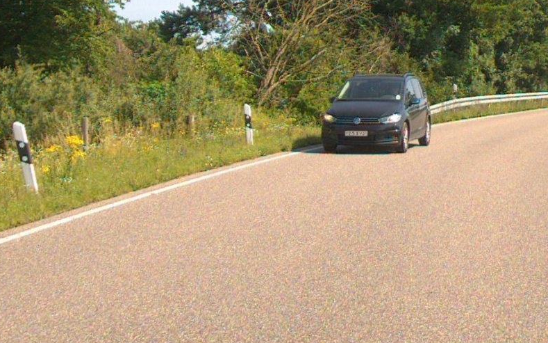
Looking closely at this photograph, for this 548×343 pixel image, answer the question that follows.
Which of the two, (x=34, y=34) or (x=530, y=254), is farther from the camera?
(x=34, y=34)

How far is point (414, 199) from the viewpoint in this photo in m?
14.4

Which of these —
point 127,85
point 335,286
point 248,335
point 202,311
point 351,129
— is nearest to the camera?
point 248,335

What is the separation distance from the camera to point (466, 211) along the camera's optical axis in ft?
42.7

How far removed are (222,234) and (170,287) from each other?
9.40 feet

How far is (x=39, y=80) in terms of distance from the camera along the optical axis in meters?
28.0

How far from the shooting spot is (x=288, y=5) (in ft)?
162

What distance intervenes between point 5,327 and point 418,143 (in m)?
20.2

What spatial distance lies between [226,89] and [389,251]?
23.4 metres

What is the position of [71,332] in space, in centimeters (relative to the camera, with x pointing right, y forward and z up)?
(-117, 689, -89)

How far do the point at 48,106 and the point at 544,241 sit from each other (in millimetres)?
19121

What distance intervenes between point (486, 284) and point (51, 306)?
10.1 feet

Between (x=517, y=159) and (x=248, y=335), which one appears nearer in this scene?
(x=248, y=335)

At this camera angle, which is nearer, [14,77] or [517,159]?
[517,159]

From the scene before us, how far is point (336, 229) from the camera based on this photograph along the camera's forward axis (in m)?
11.4

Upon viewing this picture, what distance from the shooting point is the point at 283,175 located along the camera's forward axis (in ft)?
58.8

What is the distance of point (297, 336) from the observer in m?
6.68

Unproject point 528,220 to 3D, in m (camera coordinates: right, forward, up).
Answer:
(2.81, 12.29, -0.53)

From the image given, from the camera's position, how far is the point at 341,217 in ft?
40.8

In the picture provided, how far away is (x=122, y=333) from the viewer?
688 cm

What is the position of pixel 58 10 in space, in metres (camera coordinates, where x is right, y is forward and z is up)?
(-5.29, 28.50, 3.81)

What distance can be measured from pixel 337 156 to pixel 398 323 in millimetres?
15287

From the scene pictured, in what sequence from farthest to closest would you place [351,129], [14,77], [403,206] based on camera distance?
[14,77] > [351,129] > [403,206]
